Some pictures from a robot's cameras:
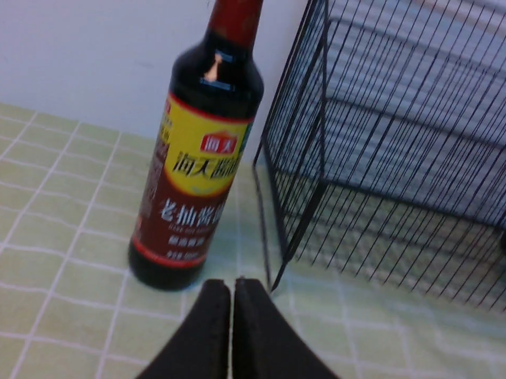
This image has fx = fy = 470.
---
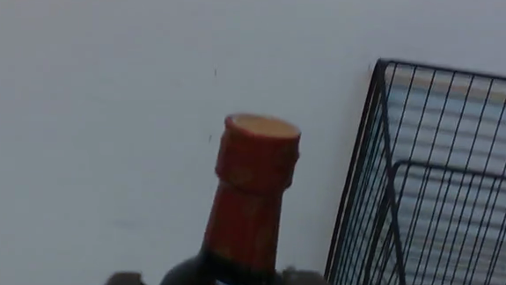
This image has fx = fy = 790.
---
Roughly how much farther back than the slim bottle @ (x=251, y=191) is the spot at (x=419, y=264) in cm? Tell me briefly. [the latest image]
Roughly 28.5 cm farther from the camera.
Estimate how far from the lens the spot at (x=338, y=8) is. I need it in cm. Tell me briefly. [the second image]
Somewhere near 52.3 cm.
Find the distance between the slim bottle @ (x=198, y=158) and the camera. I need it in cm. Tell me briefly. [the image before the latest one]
30.8 cm or so.
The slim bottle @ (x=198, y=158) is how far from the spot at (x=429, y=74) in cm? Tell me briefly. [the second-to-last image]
About 37.1 cm.
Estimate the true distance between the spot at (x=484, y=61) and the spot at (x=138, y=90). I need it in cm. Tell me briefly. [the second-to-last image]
Roughly 40.0 cm.
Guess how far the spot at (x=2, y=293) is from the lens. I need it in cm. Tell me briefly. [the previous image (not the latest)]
31.4 cm.
